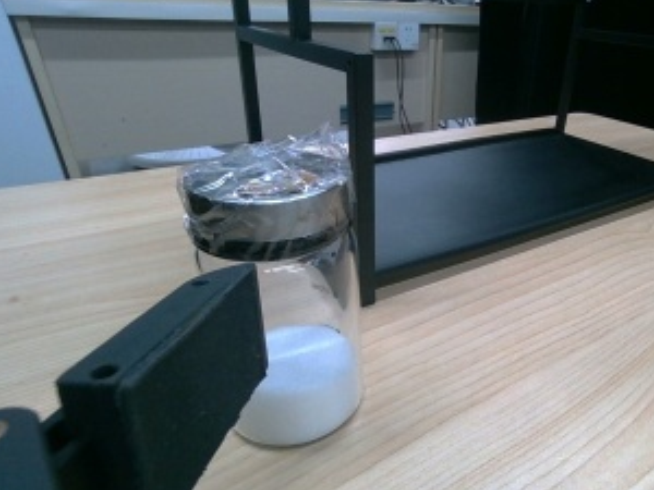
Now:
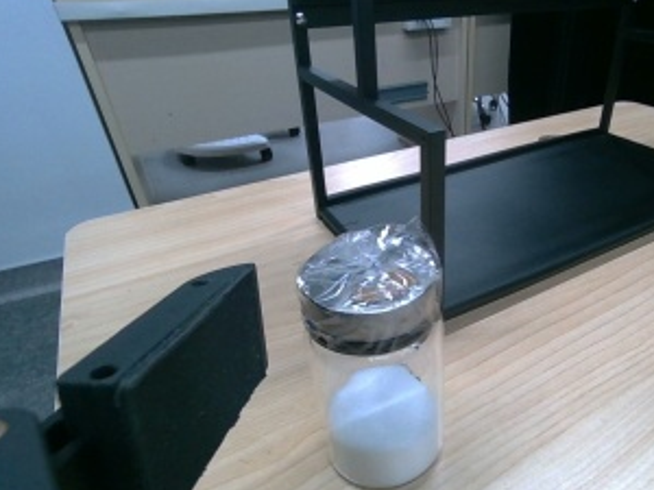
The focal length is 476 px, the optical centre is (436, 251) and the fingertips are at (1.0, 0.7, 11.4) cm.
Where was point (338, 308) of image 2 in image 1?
[219, 197]
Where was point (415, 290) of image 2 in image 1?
[316, 188]
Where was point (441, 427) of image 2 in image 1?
[360, 384]
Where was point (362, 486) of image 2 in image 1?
[262, 445]
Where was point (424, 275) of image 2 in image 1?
[328, 174]
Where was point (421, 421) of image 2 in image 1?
[336, 370]
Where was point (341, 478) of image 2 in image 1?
[238, 436]
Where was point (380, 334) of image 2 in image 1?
[270, 233]
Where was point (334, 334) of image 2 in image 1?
[216, 232]
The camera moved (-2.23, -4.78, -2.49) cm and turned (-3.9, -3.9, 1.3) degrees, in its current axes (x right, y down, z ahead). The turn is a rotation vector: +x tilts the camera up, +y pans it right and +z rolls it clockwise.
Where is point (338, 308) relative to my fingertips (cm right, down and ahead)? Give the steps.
In image 1: (219, 197)
Lens distortion: small
With the camera's turn undone = (219, 197) rotated by (3.9, 3.9, -1.3) degrees = (254, 170)
Disparity in y = 170 - 308 = -138 px
Pixels from centre = 170 - 251 = -81 px
Depth = (focal length × move down - pixels from centre × move ahead) / disparity = (476 × (-4.78) - (-81) × (-2.49)) / (-138) = (-2275.28 - 201.69) / (-138) = -2476.97 / (-138) = 17.9 cm
Right of the camera = (x - centre x) × depth / focal length = (338 - 436) × 17.9 / 476 = -3.7 cm
Down from the camera = (y - centre y) × depth / focal length = (308 - 251) × 17.9 / 476 = 2.1 cm
Offset = (right, down, depth) - fingertips = (-3.7, 2.1, 17.9) - (1.0, 0.7, 11.4) = (-4.7, 1.4, 6.5) cm
Would closing now pinch that exact spot? no
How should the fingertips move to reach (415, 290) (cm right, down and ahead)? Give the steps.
In image 1: (316, 188)
Lens distortion: small
With the camera's turn undone = (316, 188) rotated by (3.9, 3.9, -1.3) degrees = (347, 158)
Disparity in y = 158 - 290 = -132 px
Pixels from centre = 158 - 251 = -93 px
Depth = (focal length × move down - pixels from centre × move ahead) / disparity = (476 × (-4.78) - (-93) × (-2.49)) / (-132) = (-2275.28 - 231.57) / (-132) = -2506.85 / (-132) = 19.0 cm
Right of the camera = (x - centre x) × depth / focal length = (415 - 436) × 19.0 / 476 = -0.8 cm
Down from the camera = (y - centre y) × depth / focal length = (290 - 251) × 19.0 / 476 = 1.6 cm
Offset = (right, down, depth) - fingertips = (-0.8, 1.6, 19.0) - (1.0, 0.7, 11.4) = (-1.8, 0.9, 7.6) cm
Would closing now pinch that exact spot? no
